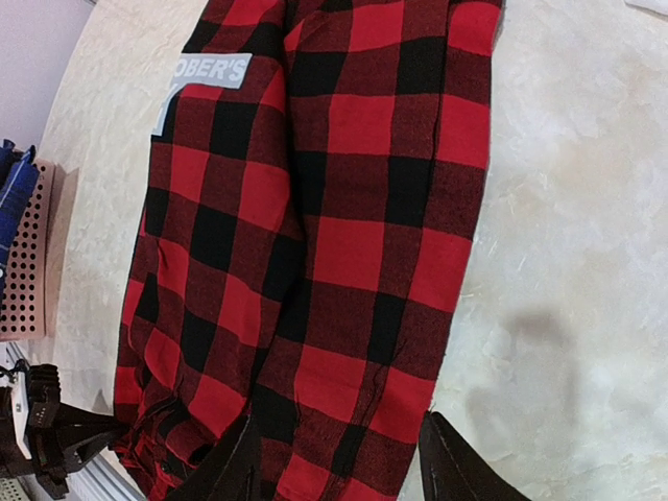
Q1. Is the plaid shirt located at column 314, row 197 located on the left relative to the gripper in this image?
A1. yes

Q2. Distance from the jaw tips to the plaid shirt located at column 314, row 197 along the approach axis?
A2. About 0.139 m, forward only.

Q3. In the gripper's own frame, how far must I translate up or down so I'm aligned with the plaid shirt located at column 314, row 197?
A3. It's 0.027 m up in the gripper's frame.

